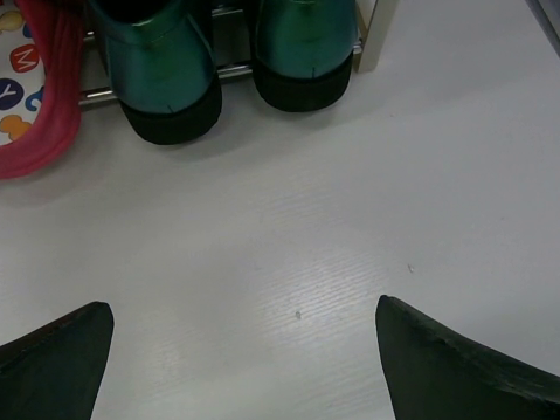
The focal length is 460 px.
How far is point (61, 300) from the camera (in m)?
0.34
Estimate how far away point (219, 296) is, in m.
0.34
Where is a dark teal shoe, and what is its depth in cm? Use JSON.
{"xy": [153, 19], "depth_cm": 24.3}
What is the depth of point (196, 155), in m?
0.37
